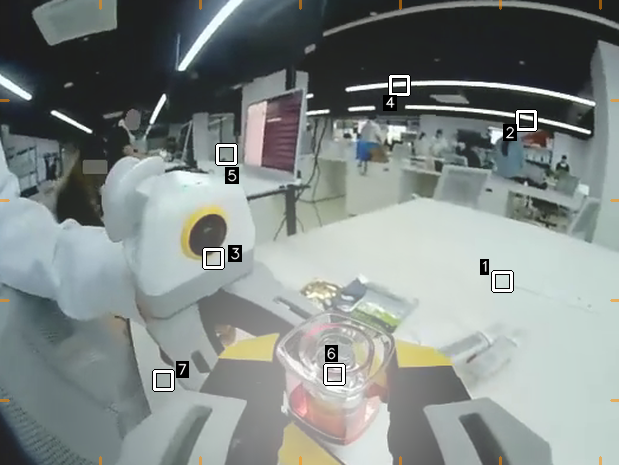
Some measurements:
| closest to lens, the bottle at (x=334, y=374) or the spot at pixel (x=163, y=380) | the bottle at (x=334, y=374) |
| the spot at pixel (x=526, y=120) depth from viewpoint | 332 cm |
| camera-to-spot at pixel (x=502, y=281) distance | 39 cm |
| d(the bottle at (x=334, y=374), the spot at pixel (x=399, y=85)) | 547 cm |
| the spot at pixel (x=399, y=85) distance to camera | 425 cm |
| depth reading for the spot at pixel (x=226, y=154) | 404 cm |
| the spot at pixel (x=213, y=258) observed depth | 12 cm |
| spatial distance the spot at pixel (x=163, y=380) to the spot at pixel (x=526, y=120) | 610 cm |
